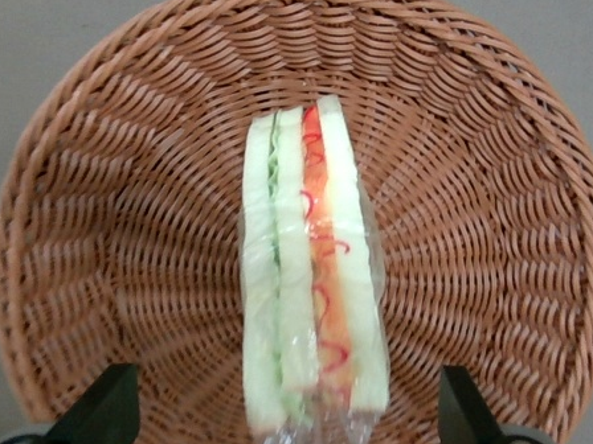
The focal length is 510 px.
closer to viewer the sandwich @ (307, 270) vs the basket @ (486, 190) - The sandwich
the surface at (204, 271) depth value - 29 cm
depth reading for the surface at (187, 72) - 25 cm
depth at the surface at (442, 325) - 28 cm
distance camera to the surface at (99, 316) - 28 cm
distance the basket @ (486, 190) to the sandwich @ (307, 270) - 14 cm
